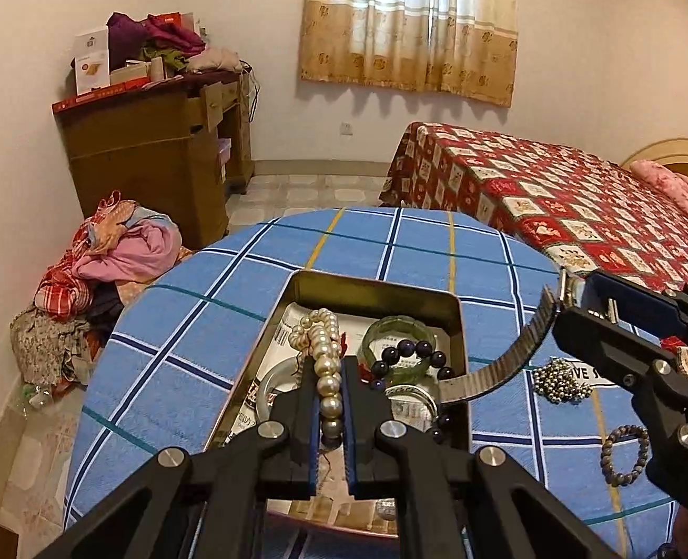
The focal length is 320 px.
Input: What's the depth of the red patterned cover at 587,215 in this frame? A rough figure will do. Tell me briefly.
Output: Maybe 577 millimetres.
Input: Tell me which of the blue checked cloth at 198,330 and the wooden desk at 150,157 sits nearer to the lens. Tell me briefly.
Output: It's the blue checked cloth.
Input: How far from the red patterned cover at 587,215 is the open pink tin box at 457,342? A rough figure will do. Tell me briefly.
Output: Straight line: 610 millimetres.
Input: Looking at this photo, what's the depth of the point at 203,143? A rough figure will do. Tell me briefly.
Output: About 1053 millimetres.
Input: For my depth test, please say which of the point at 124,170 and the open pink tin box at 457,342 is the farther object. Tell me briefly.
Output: The point at 124,170 is further away.
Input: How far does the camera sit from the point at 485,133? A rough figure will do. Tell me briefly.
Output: The point at 485,133 sits about 1213 millimetres away.
